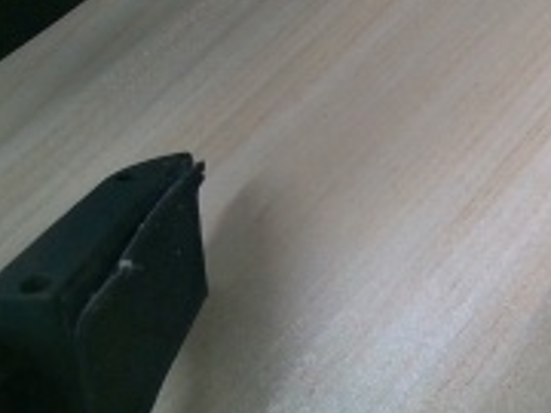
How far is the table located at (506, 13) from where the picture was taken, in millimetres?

121 mm

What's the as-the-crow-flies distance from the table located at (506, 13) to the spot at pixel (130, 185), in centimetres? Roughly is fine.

8 cm

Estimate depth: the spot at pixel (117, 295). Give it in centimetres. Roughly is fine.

7 cm

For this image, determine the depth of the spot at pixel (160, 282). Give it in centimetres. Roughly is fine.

8 cm

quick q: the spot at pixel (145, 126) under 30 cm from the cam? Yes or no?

yes

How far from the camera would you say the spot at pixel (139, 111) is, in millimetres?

123 mm

